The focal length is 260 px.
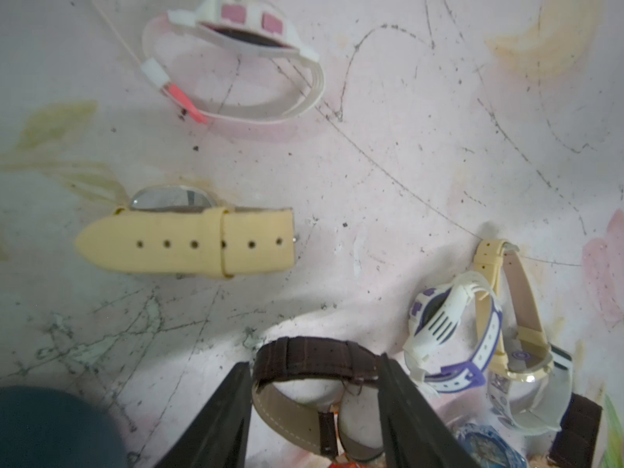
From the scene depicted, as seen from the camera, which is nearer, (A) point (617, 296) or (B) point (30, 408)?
(B) point (30, 408)

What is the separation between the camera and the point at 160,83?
4.09 inches

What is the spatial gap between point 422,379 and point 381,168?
0.339ft

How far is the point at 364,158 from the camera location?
13.8 centimetres

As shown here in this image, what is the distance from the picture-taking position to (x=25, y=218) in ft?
0.32

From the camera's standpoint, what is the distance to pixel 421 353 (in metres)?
0.15

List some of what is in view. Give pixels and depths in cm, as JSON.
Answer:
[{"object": "dark brown leather strap", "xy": [312, 360], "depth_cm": 11.0}]

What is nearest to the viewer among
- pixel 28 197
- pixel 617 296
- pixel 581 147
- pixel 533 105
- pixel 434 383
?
pixel 28 197

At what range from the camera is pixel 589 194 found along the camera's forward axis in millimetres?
207

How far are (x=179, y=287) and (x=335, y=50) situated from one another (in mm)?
127

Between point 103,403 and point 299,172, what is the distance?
0.406 feet

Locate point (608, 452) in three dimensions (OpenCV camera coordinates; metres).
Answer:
(0.287, 0.198, 0.254)

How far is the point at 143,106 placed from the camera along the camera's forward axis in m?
0.10

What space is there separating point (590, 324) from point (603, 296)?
0.085 feet

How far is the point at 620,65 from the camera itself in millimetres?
205

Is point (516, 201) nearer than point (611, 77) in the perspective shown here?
Yes

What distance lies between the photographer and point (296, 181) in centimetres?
12.8

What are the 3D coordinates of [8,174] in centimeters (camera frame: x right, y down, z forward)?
(-10.7, -2.0, 9.4)
